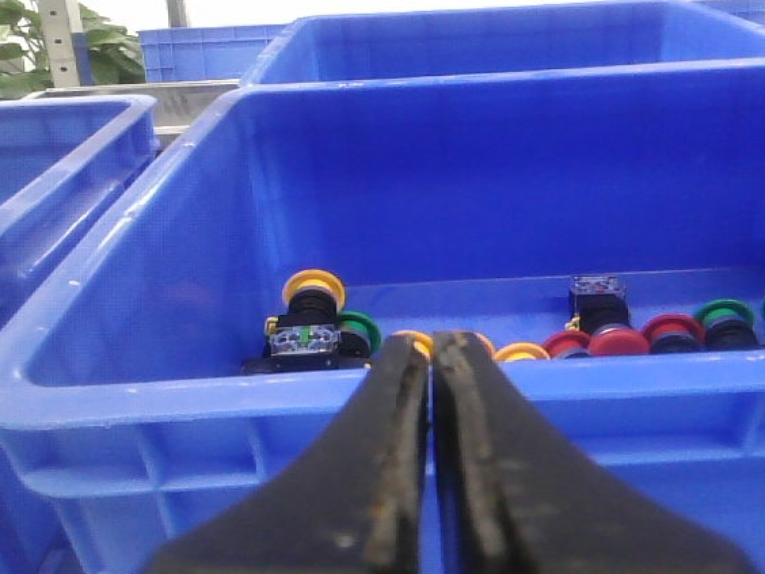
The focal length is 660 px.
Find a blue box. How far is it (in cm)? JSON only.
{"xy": [391, 45], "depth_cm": 76.3}
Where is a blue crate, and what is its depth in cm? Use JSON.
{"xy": [189, 52], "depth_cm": 147.8}
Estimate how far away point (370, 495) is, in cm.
6.6
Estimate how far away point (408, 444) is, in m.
0.09
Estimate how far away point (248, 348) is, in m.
0.42
